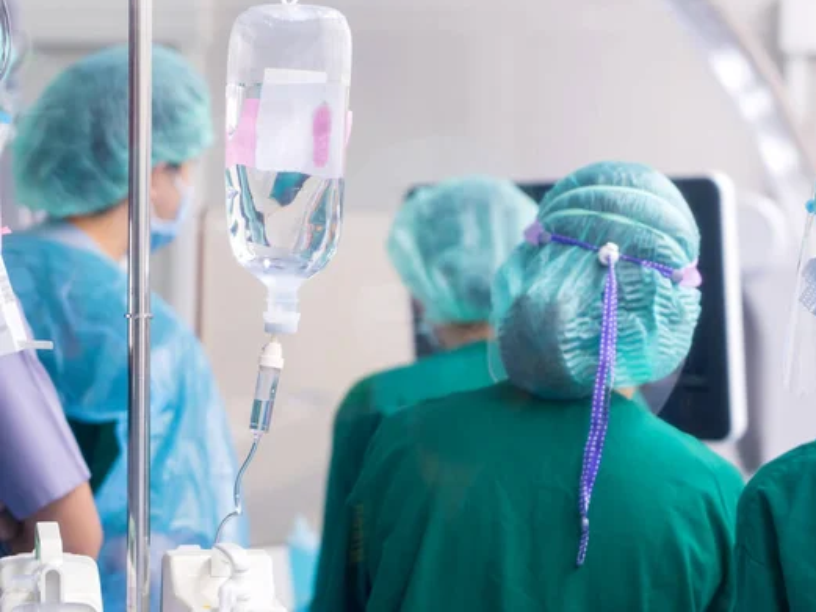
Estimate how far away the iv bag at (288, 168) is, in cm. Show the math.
Edges: (288, 2), (288, 334)
Actual size: about 29.9 cm
Size in the image = 334 - 2 = 332 px
Focal length: about 2350 px
Depth = focal length * actual size / size in the image = 2350 * 29.9 / 332 = 211.6 cm
